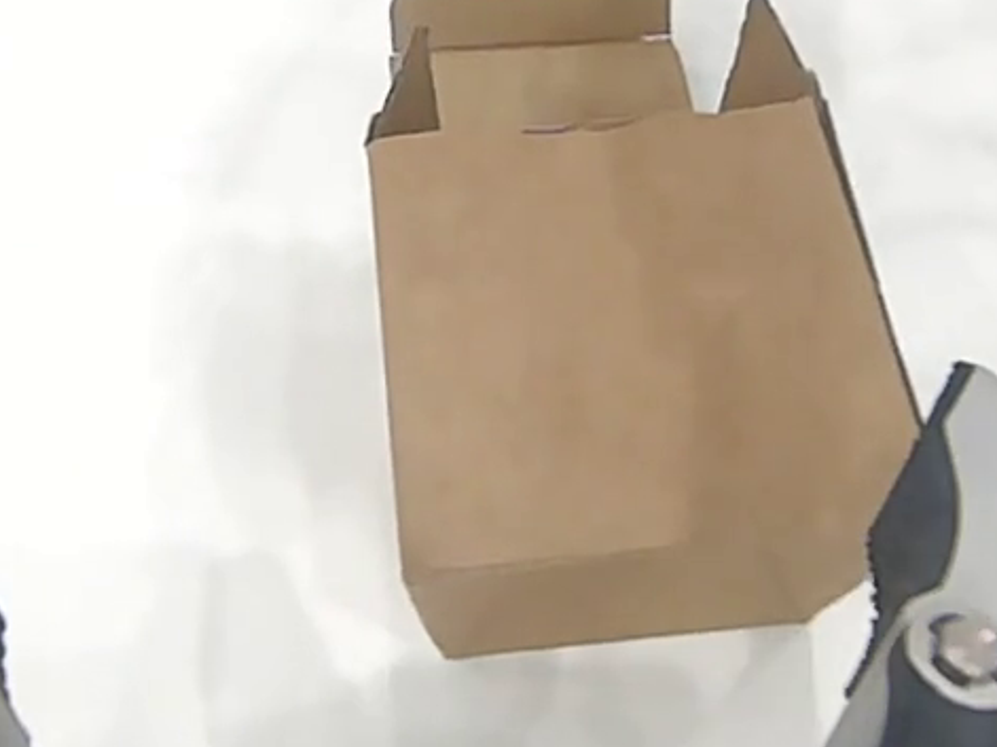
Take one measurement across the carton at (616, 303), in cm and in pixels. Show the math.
Physical span ≈ 8.2 cm
Edges: (382, 322), (878, 283)
Apparent span = √((878 − 382)² + (322 − 283)²) = 498 px
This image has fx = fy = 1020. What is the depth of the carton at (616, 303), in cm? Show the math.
Depth = focal length × physical span / apparent span = 1020 × 8.2 / 498 = 16.8 cm
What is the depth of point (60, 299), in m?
0.27
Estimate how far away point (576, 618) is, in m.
0.19
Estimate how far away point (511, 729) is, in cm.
21.3
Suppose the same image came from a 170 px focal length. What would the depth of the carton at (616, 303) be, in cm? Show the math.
Depth = focal length × physical span / apparent span = 170 × 8.2 / 498 = 2.8 cm
